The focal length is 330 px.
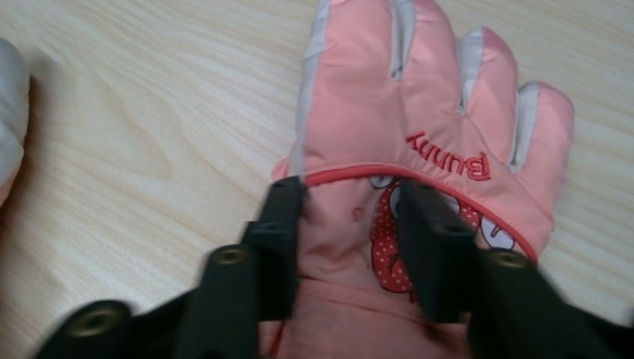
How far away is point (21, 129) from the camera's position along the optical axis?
5.67 inches

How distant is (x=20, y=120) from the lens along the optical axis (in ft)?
0.47

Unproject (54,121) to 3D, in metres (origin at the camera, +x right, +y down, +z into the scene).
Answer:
(-0.128, -0.028, 0.158)

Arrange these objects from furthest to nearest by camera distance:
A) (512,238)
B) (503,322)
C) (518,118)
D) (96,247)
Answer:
(96,247) > (518,118) > (512,238) > (503,322)

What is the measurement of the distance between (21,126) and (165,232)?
8.2 centimetres

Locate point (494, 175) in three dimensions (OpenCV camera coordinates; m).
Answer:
(0.054, -0.001, 0.099)

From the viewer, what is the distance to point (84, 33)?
0.577 ft

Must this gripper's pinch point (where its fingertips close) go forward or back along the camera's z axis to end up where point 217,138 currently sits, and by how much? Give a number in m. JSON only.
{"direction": "forward", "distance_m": 0.041}

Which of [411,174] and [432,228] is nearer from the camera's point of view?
[432,228]

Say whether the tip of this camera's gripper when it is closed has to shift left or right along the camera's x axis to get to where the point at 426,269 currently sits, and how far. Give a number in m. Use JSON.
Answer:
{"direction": "right", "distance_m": 0.017}

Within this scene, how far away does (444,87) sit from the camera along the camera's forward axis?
10.9 cm

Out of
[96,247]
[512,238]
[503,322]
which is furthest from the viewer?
[96,247]

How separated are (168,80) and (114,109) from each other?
3.0 centimetres

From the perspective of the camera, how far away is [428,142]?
0.337 feet

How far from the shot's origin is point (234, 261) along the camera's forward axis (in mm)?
65

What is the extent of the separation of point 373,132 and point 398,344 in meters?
0.06

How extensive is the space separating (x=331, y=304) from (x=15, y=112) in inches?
6.27

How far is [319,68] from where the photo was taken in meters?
0.11

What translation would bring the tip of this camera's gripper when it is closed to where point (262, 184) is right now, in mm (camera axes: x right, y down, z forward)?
(-33, -4, 32)

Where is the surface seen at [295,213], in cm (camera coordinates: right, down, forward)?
(-0.5, 0.9, 8.3)

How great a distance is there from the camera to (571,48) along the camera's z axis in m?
0.16

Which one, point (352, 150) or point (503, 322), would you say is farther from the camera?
point (352, 150)

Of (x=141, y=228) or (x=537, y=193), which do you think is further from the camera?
(x=141, y=228)

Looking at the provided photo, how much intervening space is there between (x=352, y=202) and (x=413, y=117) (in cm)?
3.6

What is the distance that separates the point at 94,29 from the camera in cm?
17.7

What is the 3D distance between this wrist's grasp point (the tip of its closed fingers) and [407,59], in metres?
0.05

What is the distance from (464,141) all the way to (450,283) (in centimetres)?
5.1
